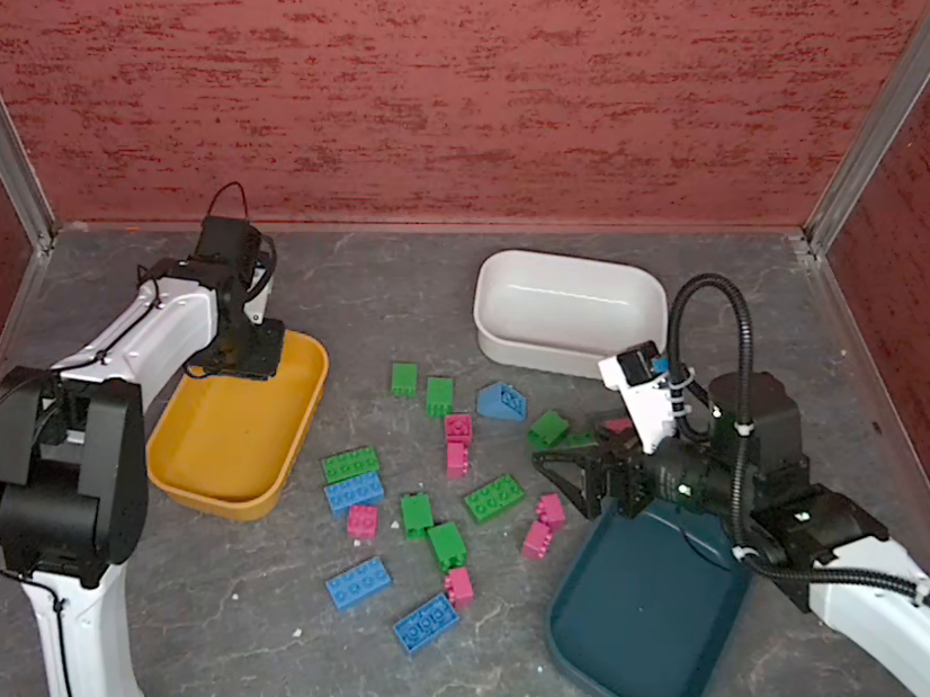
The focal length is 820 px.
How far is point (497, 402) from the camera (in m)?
1.010
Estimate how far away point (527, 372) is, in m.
1.084
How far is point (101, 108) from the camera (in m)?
1.115
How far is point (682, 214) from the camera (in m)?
1.272
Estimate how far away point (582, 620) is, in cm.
86.7
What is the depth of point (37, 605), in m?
0.574
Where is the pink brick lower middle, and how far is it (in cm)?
(458, 446), 97.6 cm
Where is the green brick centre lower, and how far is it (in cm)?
(449, 553), 88.8 cm
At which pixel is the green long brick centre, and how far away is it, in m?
(500, 492), 0.946 m
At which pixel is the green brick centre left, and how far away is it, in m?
(416, 511), 0.918 m
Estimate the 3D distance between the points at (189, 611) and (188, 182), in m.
0.623
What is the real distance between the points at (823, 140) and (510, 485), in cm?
68.8
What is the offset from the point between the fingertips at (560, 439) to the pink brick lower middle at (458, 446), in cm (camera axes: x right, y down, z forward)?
-8.8, 3.5, 16.7
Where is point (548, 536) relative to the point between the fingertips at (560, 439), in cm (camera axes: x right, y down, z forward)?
0.7, 12.3, 9.6
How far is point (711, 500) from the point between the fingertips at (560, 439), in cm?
16.5
